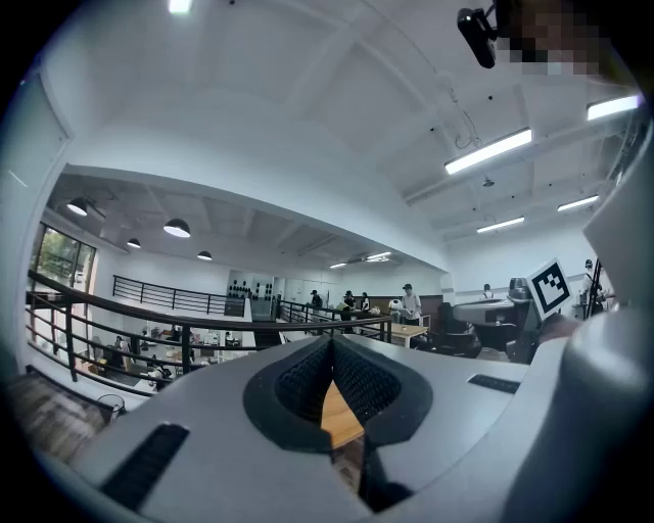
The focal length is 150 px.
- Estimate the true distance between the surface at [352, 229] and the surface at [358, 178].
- 1.02 metres.
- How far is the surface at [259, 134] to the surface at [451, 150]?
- 2.96 metres.
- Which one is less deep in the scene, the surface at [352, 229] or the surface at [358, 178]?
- The surface at [352, 229].
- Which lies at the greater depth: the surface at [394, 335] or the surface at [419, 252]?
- The surface at [419, 252].
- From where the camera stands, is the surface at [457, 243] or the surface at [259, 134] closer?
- The surface at [259, 134].
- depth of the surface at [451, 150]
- 1.87 metres.
